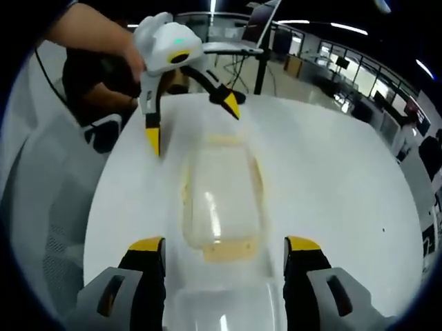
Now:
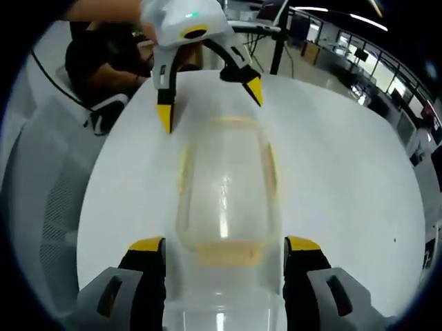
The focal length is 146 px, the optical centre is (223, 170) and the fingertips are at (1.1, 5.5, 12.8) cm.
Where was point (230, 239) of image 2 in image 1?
[228, 236]
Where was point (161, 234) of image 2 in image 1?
[161, 234]
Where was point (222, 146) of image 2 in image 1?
[214, 163]
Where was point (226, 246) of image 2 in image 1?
[225, 242]
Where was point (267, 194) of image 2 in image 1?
[256, 199]
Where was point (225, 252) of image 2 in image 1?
[224, 247]
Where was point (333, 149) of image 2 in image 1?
[315, 157]
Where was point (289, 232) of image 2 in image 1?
[288, 232]
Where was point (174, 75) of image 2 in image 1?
[158, 100]
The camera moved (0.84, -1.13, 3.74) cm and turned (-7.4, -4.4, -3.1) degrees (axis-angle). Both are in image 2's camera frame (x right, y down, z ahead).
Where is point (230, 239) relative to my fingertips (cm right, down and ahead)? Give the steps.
In image 1: (228, 236)
Lens distortion: small
Corrected for the turn = (228, 236) rotated by (7.4, 4.4, 3.1) degrees = (236, 215)
Disparity in y = 215 - 239 = -24 px
Pixels from centre = 215 - 170 = 45 px
Depth = (focal length * move down - pixels from centre * move ahead) / disparity = (146 * (-1.13) - 45 * 3.74) / (-24) = (-164.98 - 168.3) / (-24) = -333.28 / (-24) = 13.9 cm
Right of the camera ~ 0.7 cm
Down from the camera ~ 7.3 cm
From the fingertips = (right, down, depth) - fingertips = (0.7, 7.3, 13.9) - (1.1, 5.5, 12.8) = (-0.4, 1.8, 1.1) cm
Between the fingers? maybe
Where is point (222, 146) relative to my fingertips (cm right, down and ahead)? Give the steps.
In image 1: (214, 163)
Lens distortion: small
Corrected for the turn = (214, 163) rotated by (7.4, 4.4, 3.1) degrees = (226, 144)
Disparity in x = 226 - 222 = 4 px, too small to triangulate
Depth by eye ~ 20.0 cm
Right of the camera = (x - centre x) * depth / focal length = (222 - 223) * 20.0 / 146 = -0.1 cm
Down from the camera = (y - centre y) * depth / focal length = (146 - 170) * 20.0 / 146 = -3.3 cm
From the fingertips = (right, down, depth) - fingertips = (-0.1, -3.3, 20.0) - (1.1, 5.5, 12.8) = (-1.2, -8.8, 7.2) cm
Between the fingers? no
